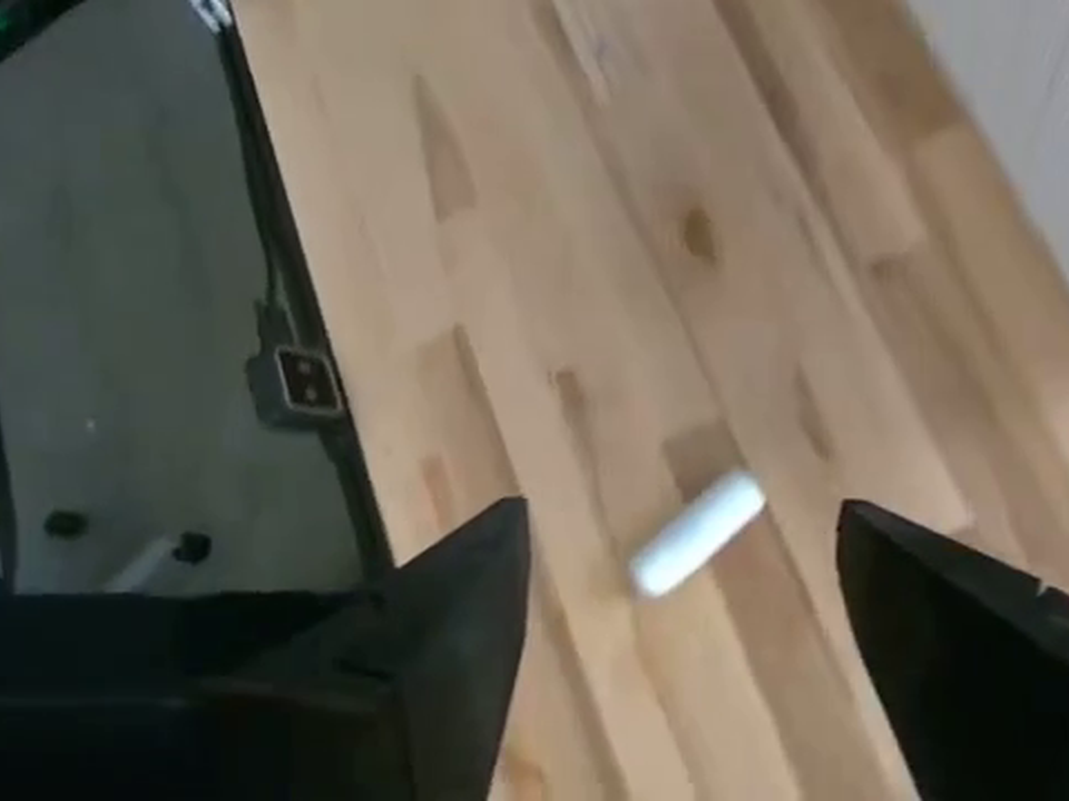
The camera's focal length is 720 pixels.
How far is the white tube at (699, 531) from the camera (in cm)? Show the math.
Real span ≈ 8.2 cm
Edge pixels: (638, 589), (754, 481)
Apparent span = √((754 - 638)² + (589 - 481)²) = 158 px
Distance from the camera = focal length · real span / apparent span = 720 · 8.2 / 158 = 37.4 cm
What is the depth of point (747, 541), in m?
0.389
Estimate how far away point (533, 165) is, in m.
0.459
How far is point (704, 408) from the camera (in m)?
0.406
